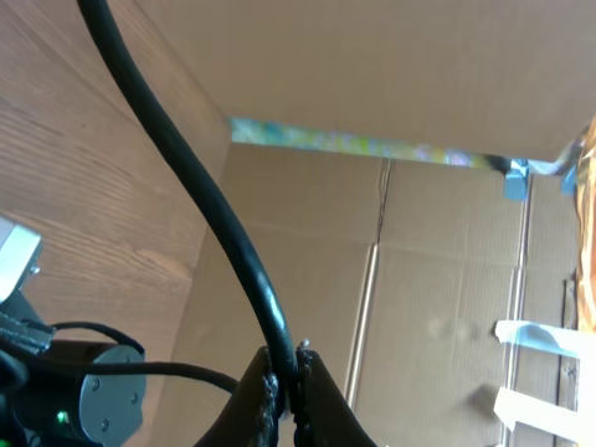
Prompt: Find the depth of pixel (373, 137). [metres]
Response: 0.936 m.

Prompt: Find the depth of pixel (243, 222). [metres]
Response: 1.013 m.

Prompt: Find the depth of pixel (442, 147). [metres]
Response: 0.904 m.

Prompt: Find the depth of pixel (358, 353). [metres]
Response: 0.888 m.

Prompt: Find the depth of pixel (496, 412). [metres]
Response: 0.795 m.

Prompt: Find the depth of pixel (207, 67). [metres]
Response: 0.807 m.

